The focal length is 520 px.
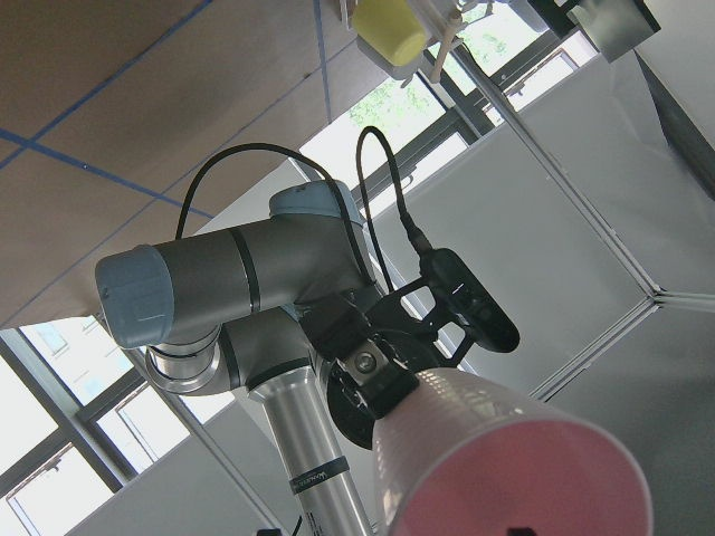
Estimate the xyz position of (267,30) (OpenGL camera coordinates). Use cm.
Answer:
(-12.6, 33.6, -72.5)

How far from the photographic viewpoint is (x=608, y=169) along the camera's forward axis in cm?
278.9

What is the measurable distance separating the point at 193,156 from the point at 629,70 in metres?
2.709

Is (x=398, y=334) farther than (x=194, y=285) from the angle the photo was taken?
No

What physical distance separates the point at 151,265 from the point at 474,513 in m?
0.311

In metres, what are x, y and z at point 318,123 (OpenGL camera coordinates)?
(-0.097, 0.368, -1.295)

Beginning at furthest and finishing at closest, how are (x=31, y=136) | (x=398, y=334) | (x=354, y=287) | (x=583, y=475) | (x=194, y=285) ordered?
(x=31, y=136) → (x=354, y=287) → (x=194, y=285) → (x=398, y=334) → (x=583, y=475)

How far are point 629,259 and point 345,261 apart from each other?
3.818ft

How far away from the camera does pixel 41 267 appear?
34.39 inches

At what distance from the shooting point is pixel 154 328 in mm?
404

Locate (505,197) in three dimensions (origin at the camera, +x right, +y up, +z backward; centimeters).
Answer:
(75.3, 37.8, -265.5)

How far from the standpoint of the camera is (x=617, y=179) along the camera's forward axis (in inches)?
109.87

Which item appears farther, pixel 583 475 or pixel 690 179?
pixel 690 179

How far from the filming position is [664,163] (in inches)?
110.43

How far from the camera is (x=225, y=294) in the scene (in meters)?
0.426

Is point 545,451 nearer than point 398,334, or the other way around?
point 545,451

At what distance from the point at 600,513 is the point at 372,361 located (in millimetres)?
94

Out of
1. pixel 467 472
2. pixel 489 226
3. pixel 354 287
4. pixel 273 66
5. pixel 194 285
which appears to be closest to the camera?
pixel 467 472

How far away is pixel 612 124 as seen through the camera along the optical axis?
279.4cm

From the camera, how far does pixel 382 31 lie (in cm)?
67.4

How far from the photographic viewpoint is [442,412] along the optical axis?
0.520ft

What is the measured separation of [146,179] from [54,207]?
17.2 centimetres

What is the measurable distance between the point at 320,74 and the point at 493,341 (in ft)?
2.624
